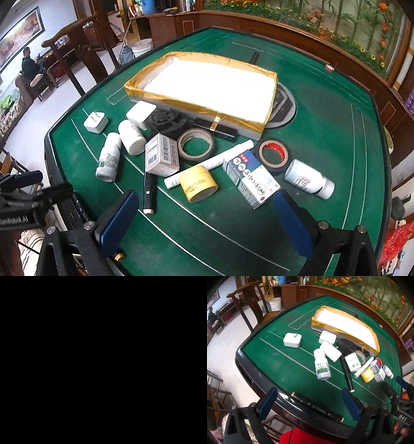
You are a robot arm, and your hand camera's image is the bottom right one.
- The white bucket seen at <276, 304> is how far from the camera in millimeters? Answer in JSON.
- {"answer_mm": 1322}
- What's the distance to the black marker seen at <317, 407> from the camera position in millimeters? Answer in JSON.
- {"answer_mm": 168}
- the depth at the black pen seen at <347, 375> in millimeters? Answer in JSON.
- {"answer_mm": 208}
